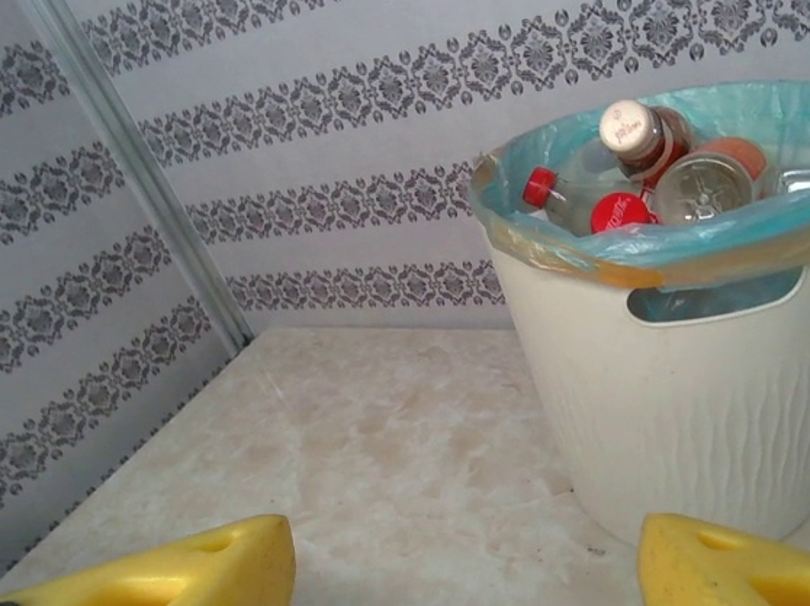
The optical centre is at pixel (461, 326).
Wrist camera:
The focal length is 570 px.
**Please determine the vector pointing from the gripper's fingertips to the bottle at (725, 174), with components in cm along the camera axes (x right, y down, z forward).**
(15.7, -12.6, 24.7)

